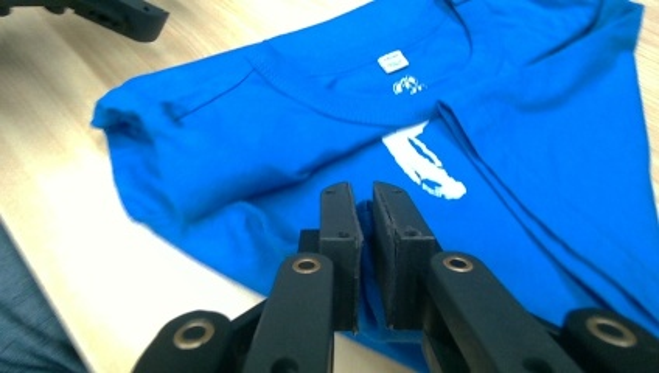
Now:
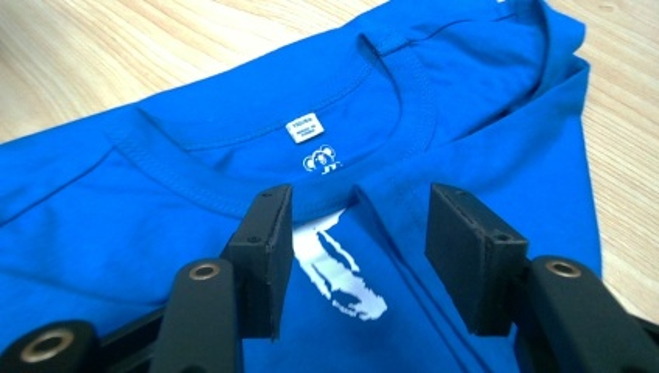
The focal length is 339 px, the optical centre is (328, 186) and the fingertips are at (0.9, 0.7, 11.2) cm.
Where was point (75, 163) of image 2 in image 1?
[227, 80]
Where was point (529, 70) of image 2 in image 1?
[587, 11]
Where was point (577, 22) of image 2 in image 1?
out of view
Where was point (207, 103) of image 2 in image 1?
[316, 44]
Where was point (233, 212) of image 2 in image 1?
[345, 117]
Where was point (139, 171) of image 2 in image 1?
[272, 87]
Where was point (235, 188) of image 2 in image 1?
[344, 102]
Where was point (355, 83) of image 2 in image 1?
[432, 28]
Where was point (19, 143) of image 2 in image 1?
[186, 67]
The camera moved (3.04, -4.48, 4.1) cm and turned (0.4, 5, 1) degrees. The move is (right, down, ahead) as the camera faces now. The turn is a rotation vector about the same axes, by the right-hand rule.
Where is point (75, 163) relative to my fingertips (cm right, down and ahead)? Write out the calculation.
Match in image 1: (227, 80)
Lens distortion: small
With the camera's turn undone = (227, 80) rotated by (-0.4, -5, -1) degrees = (192, 81)
Disparity in x = 192 − 75 = 117 px
Pixels from centre = 192 − 328 = -136 px
Depth = (focal length × move right − pixels from centre × move ahead) / disparity = (339 × 3.04 − (-136) × 4.1) / 117 = (1030.56 − (-557.6)) / 117 = 1588.16 / 117 = 13.6 cm
Right of the camera ≈ -10.3 cm
Down from the camera ≈ -0.9 cm
From the fingertips = (right, down, depth) − fingertips = (-10.3, -0.9, 13.6) − (0.9, 0.7, 11.2) = (-11.2, -1.6, 2.4) cm
If I closed now, would that point be between the fingertips? no
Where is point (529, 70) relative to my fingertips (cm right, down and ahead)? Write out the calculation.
Match in image 1: (587, 11)
Lens distortion: small
With the camera's turn undone = (587, 11) rotated by (-0.4, -5, -1) degrees = (539, 20)
Disparity in y = 20 − 70 = -50 px
Pixels from centre = 20 − 186 = -166 px
Depth = (focal length × move down − pixels from centre × move ahead) / disparity = (339 × (-4.48) − (-166) × 4.1) / (-50) = (-1518.72 − (-680.6)) / (-50) = -838.12 / (-50) = 16.8 cm
Right of the camera = (x − centre x) × depth / focal length = (529 − 328) × 16.8 / 339 = 10.0 cm
Down from the camera = (y − centre y) × depth / focal length = (70 − 186) × 16.8 / 339 = -5.7 cm
From the fingertips = (right, down, depth) − fingertips = (10.0, -5.7, 16.8) − (0.9, 0.7, 11.2) = (9.1, -6.4, 5.6) cm
If I closed now, would that point be between the fingertips? no
